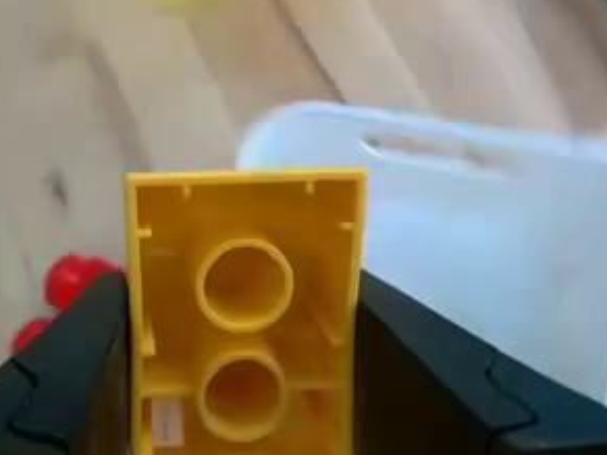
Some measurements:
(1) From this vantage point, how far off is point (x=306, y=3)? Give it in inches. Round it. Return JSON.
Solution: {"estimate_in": 14}
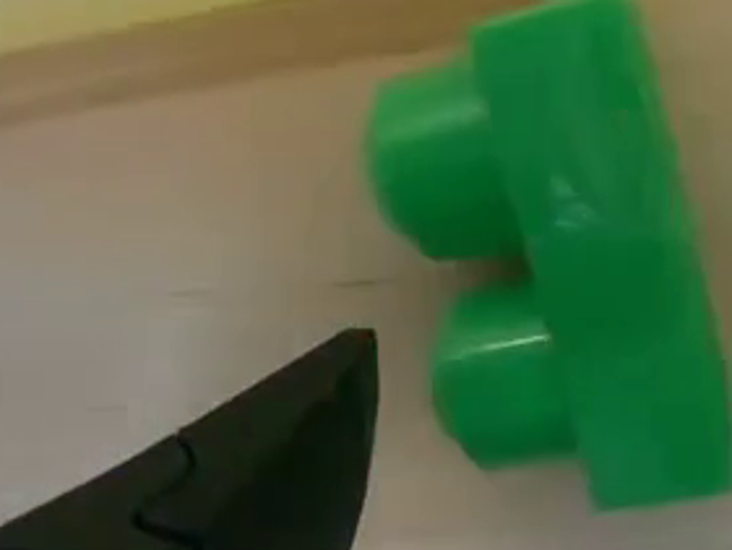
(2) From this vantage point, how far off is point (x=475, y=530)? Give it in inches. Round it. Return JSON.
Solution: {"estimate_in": 6}
